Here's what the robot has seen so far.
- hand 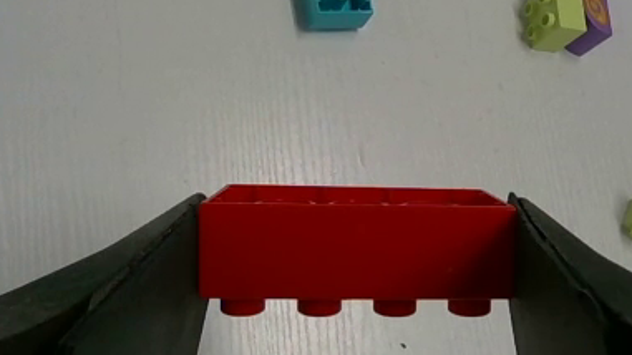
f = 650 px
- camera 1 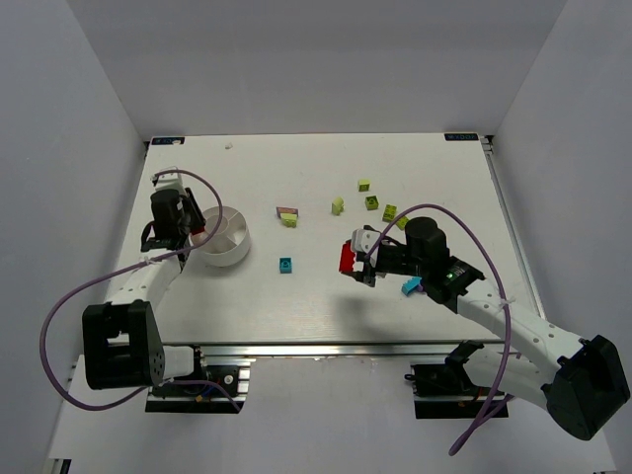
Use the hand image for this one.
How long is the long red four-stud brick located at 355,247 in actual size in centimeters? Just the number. 6.4
